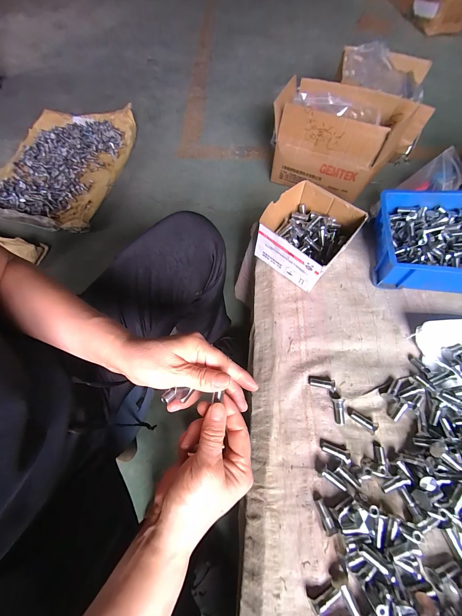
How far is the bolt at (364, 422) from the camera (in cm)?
34.4
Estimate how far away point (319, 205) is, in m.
0.407
